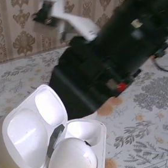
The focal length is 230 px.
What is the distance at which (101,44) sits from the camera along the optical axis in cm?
22.8

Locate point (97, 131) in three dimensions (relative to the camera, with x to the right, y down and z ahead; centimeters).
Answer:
(0.6, 2.2, 10.5)

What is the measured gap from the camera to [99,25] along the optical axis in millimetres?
797

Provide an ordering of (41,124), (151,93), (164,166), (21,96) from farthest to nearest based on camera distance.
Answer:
1. (151,93)
2. (21,96)
3. (164,166)
4. (41,124)

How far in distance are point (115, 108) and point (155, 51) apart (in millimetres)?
286

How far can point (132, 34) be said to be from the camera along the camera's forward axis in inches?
8.45

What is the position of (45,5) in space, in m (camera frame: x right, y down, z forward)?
(-0.040, -0.080, 0.241)

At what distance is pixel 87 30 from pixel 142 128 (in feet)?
0.92

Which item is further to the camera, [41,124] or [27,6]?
[27,6]

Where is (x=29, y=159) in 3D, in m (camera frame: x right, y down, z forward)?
(-0.017, 0.023, 0.069)

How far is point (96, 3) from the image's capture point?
742mm

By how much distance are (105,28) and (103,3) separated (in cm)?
56.9

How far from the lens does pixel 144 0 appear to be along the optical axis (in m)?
0.21

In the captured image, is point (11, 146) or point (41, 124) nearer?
point (11, 146)

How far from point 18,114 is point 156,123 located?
43.4 centimetres

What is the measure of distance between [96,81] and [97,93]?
1.2 cm

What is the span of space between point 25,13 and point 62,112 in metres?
0.57

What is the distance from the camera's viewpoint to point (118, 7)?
0.23 metres

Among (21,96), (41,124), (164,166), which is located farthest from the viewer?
(21,96)

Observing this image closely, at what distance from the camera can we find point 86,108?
0.22 m

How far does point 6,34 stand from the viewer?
0.62 m

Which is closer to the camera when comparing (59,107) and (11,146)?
(11,146)

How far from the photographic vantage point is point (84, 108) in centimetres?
22.4
